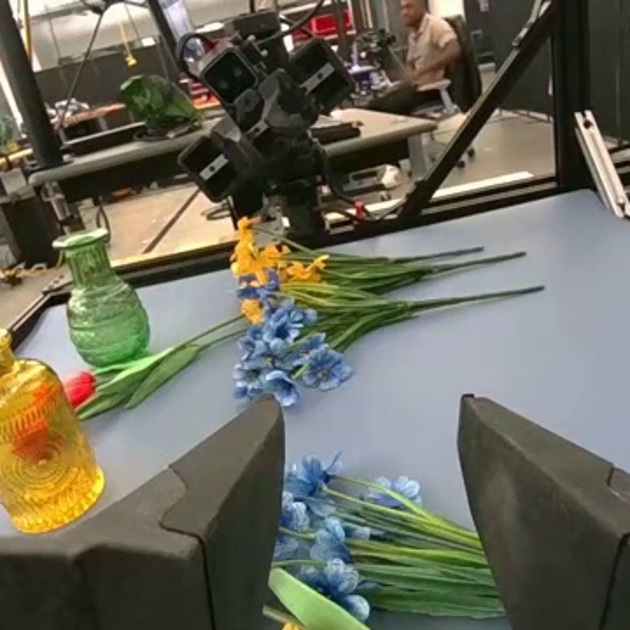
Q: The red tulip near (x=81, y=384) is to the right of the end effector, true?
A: no
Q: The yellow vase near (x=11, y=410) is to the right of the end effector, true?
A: no
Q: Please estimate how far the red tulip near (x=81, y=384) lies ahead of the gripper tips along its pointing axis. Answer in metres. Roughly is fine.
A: 0.35 metres from the fingertips.
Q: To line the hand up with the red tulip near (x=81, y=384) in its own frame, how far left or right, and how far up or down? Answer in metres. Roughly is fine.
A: Move 0.22 metres left and 0.17 metres down.
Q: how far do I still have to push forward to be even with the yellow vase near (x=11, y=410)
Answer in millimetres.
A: About 199 millimetres.
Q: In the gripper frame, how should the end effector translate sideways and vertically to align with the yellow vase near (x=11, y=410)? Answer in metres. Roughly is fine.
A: Shift 0.20 metres left and 0.11 metres down.
